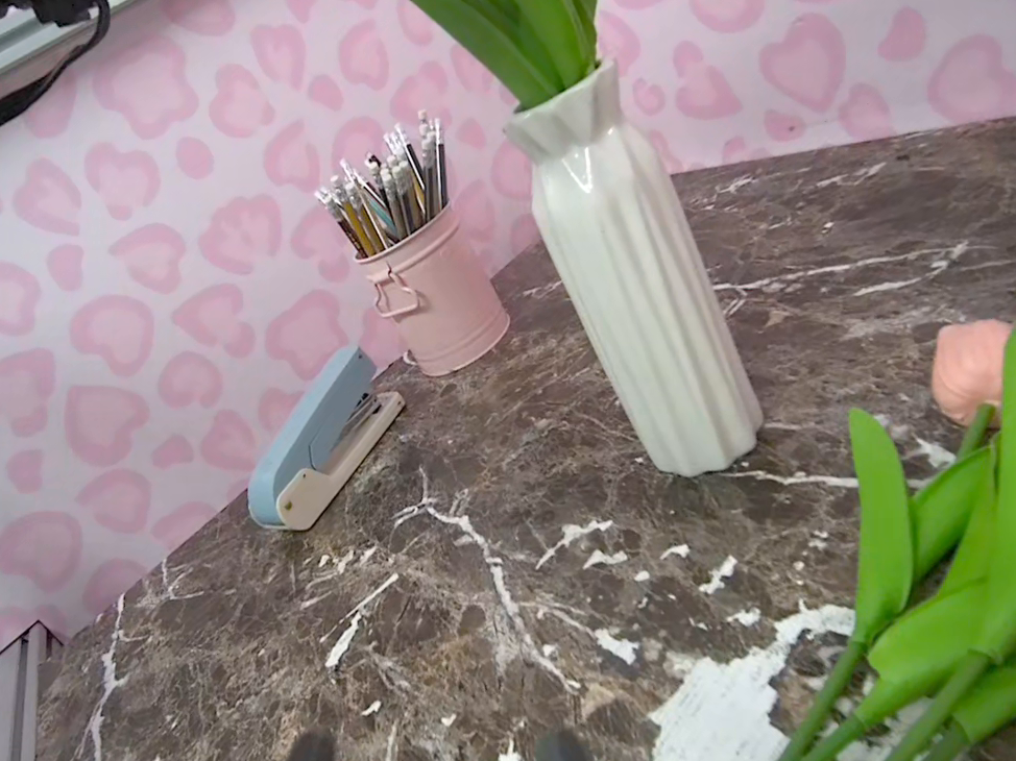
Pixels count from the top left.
Operator: Trimming a strip off just one side edge, which side, right or left, would you crop to cut out the blue stapler but keep the white ribbed vase? Return JSON.
Robot: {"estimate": "left"}
Operator: Is it correct to say that the blue stapler sits nearer to the camera than the white ribbed vase? Return JSON.
Robot: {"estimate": "no"}
Operator: If detections are sorted by top-left-origin y in ascending order, which comes first, the blue stapler or the white ribbed vase? Return JSON.
Robot: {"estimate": "the white ribbed vase"}
Operator: Does the right side of the frame lie nearer to the blue stapler than the left side does? Return JSON.
Robot: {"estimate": "no"}
Operator: Imagine walking toward the camera from a point far beyond both objects along its line of sight. Which would you reach second, the blue stapler or the white ribbed vase? Return JSON.
Robot: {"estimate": "the white ribbed vase"}
